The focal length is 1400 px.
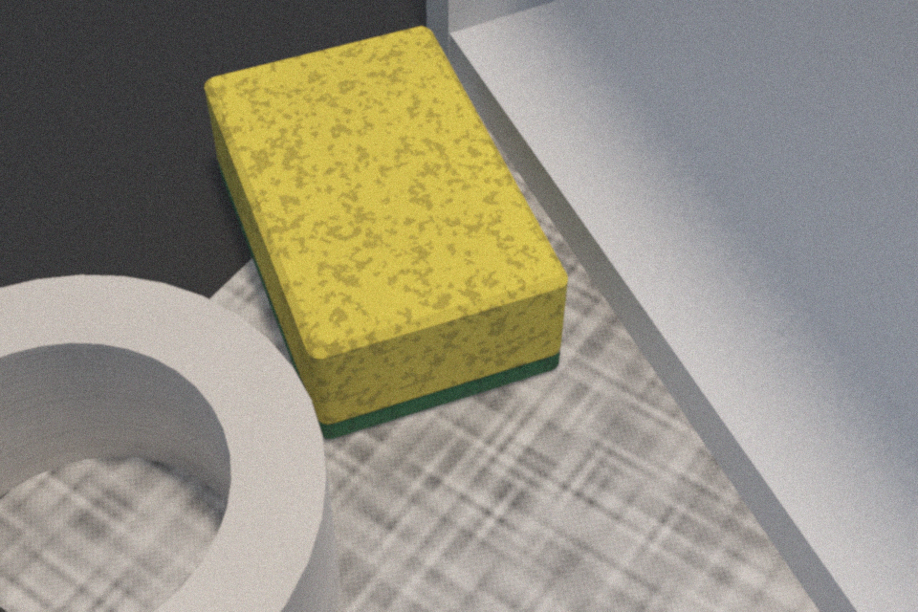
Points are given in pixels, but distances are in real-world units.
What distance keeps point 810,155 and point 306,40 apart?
165mm

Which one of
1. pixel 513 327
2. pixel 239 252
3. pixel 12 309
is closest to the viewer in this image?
pixel 12 309

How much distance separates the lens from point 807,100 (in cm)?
41.1

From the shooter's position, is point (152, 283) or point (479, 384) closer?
point (152, 283)

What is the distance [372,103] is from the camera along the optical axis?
0.379 metres

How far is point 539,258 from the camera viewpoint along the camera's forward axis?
0.345 meters

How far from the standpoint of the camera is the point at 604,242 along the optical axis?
0.377 m

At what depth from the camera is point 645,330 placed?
366 millimetres

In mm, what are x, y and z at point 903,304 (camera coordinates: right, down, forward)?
(116, 0, 364)

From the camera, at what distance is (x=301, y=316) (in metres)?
0.334

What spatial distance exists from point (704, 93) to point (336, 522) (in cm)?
17.1

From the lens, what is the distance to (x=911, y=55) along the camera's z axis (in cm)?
42.4

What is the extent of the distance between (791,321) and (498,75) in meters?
0.119

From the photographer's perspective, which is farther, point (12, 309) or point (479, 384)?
point (479, 384)

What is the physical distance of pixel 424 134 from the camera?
1.219ft

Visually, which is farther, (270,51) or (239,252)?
(270,51)

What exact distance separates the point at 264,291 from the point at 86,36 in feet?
0.411

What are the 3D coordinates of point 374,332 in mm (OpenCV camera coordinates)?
(-20, 6, 331)

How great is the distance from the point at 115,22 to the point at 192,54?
3.1 centimetres

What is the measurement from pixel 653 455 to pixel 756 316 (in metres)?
0.045

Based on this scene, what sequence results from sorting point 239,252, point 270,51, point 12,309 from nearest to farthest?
1. point 12,309
2. point 239,252
3. point 270,51

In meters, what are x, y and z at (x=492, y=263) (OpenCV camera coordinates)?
(0.008, -0.010, 0.344)

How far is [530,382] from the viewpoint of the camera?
0.368 m
